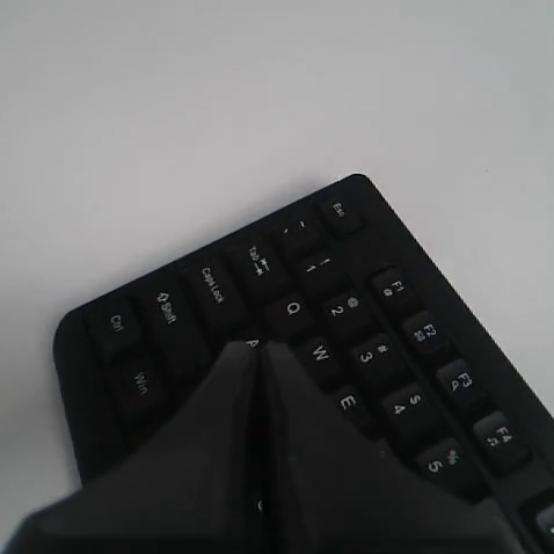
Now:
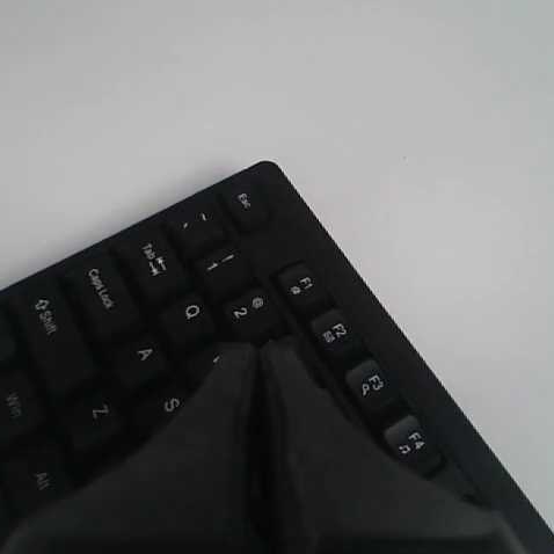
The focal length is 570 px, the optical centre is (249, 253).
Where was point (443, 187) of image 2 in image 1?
[528, 199]
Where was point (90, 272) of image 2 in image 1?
[204, 271]
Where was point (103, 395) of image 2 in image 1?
hidden
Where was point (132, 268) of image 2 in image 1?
[239, 268]
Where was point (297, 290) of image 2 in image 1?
[389, 292]
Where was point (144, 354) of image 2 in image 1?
[251, 343]
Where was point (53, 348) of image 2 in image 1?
[173, 335]
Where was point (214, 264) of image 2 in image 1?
[313, 267]
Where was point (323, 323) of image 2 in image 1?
[415, 324]
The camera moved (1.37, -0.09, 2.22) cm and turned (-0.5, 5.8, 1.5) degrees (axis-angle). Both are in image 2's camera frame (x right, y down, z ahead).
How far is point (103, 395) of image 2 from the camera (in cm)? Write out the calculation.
Same point in image 1: hidden, so can't triangulate
Depth ≈ 17.1 cm
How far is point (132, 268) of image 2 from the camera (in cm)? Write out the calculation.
Same point in image 1: (239, 268)
Lens distortion: small
Without the rotation = (239, 268) rotated by (0.5, -5.8, -1.5) degrees = (181, 264)
Disparity in x = 181 − 132 = 49 px
Pixels from centre = 181 − 249 = -68 px
Depth = (focal length × move right − pixels from centre × move ahead) ÷ disparity = (570 × 1.37 − (-68) × 2.22) ÷ 49 = (780.9 − (-150.96)) ÷ 49 = 931.86 ÷ 49 = 19.0 cm
